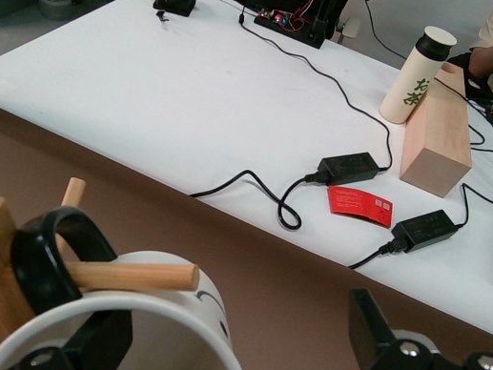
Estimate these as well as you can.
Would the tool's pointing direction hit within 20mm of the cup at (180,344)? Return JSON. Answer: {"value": false}
